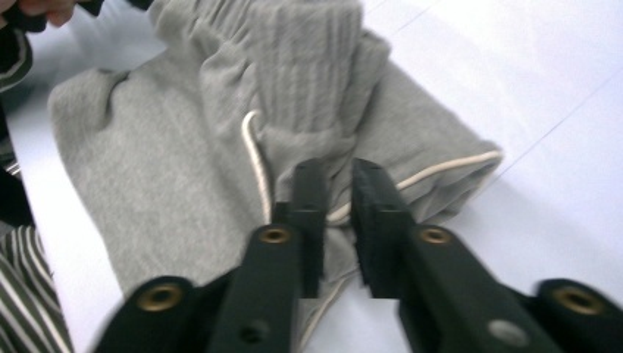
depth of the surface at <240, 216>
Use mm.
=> 172
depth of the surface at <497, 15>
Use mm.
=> 218
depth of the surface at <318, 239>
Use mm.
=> 79
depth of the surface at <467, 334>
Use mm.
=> 49
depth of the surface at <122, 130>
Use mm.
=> 212
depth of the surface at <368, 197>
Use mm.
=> 85
